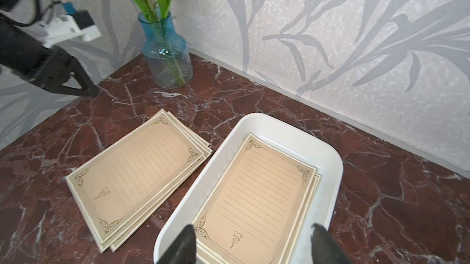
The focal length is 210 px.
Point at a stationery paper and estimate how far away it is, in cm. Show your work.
Location: (247, 221)
Edge pixels: (210, 193), (295, 239)
Apparent size = √((295 − 210)² + (239 − 193)²) = 97 px
True size ≈ 19.5 cm
Depth = focal length × true size / apparent size = 210 × 19.5 / 97 = 42.2 cm
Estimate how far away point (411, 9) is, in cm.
39.7
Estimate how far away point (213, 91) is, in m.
0.654
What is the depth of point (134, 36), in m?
0.763
